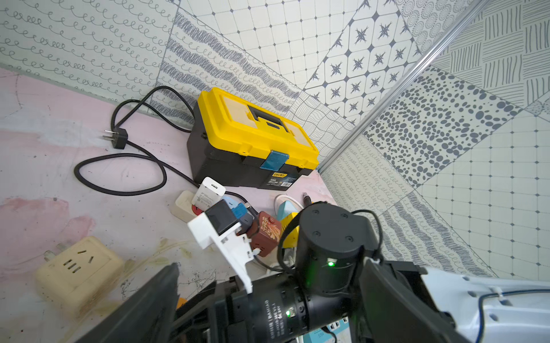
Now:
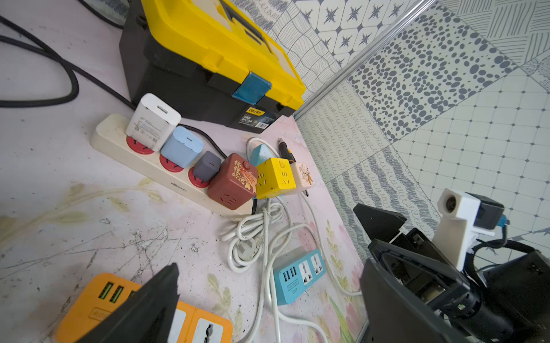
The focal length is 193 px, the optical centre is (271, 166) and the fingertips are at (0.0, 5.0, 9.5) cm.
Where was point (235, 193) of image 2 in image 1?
[263, 243]
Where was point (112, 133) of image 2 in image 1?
[184, 204]
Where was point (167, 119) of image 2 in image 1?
[217, 192]
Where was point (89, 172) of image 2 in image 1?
[170, 230]
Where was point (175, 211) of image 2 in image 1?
[220, 258]
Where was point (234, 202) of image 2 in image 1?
[263, 250]
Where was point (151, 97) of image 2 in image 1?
[208, 179]
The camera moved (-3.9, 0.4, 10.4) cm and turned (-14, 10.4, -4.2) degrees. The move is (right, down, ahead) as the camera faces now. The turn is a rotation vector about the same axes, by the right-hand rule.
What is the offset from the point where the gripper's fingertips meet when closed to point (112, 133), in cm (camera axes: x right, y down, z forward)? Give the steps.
Same point in image 1: (184, 204)
Lens distortion: small
Without the rotation = (184, 204) rotated by (14, -10.4, 4.2) degrees = (138, 149)
Parallax in x = 138 − 112 = 26 px
Pixels from centre = 138 − 271 = -133 px
Depth = (focal length × move right − pixels from centre × move ahead) ÷ parallax = (193 × (-3.9) − (-133) × 10.4) ÷ 26 = (-752.7 − (-1383.2)) ÷ 26 = 630.5 ÷ 26 = 24.2 cm
Right of the camera ≈ -19.9 cm
Down from the camera ≈ -3.9 cm
From the fingertips = (right, down, depth) − fingertips = (-19.9, -3.9, 24.2) − (0.0, 5.0, 9.5) = (-19.9, -8.9, 14.7) cm
Would closing now pinch that exact spot? no
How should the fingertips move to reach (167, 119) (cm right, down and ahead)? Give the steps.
Same point in image 1: (217, 192)
Lens distortion: small, but non-square pixels can throw off triangulation
Depth ≈ 24.2 cm
Right of the camera ≈ -13.0 cm
Down from the camera ≈ -5.6 cm
From the fingertips = (right, down, depth) − fingertips = (-13.0, -5.6, 24.2) − (0.0, 5.0, 9.5) = (-13.0, -10.6, 14.7) cm
Would closing now pinch that exact spot? no
